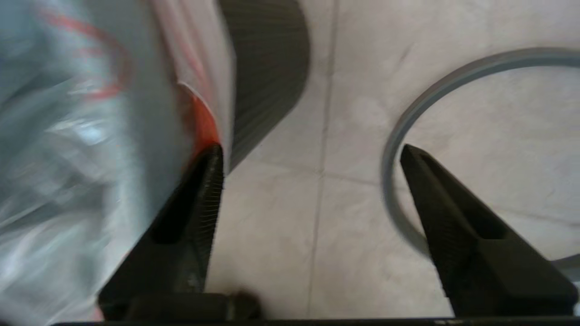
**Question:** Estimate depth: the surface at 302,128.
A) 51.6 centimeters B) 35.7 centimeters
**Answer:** B) 35.7 centimeters

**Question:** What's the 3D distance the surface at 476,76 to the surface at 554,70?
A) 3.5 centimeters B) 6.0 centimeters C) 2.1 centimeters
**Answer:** B) 6.0 centimeters

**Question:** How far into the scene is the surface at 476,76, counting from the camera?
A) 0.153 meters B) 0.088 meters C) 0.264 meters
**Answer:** C) 0.264 meters

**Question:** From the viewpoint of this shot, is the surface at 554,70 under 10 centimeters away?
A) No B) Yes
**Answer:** A) No

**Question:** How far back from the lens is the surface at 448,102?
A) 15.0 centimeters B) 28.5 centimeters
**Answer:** B) 28.5 centimeters

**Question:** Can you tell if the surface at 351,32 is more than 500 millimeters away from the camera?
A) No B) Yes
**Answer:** A) No

